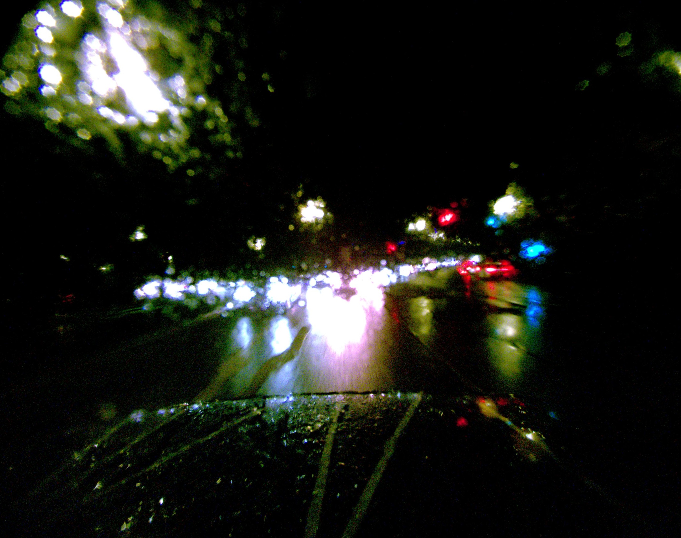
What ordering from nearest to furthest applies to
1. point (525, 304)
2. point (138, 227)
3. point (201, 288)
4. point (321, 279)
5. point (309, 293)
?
1. point (138, 227)
2. point (525, 304)
3. point (309, 293)
4. point (321, 279)
5. point (201, 288)

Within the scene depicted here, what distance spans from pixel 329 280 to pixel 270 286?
13569mm

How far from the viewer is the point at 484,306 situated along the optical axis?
30.9 ft

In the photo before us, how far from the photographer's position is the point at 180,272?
74.0m

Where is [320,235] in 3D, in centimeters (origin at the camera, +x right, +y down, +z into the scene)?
(-680, -1187, 7792)

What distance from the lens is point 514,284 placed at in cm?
2051

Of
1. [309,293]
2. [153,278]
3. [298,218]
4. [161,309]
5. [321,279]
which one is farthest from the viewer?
[298,218]

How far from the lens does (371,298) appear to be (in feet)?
42.6

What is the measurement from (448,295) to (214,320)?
34.7 feet

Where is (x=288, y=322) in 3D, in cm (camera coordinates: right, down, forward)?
(-174, 166, 774)

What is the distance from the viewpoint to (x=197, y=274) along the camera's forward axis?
67.8 meters

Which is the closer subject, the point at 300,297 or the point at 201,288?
the point at 300,297

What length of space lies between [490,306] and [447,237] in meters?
4.06

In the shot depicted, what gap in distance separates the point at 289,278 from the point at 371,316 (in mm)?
4498

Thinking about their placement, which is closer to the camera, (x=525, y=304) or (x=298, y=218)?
(x=525, y=304)

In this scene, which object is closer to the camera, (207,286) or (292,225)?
(207,286)

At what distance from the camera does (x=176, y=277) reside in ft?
203

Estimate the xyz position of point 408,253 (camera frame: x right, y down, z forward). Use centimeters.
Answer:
(1177, -323, 4191)

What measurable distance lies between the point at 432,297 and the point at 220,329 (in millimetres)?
9591

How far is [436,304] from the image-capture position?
10478 mm

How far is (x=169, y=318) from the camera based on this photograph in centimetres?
844

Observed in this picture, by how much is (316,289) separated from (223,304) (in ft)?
37.8

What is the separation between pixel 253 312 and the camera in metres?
8.88
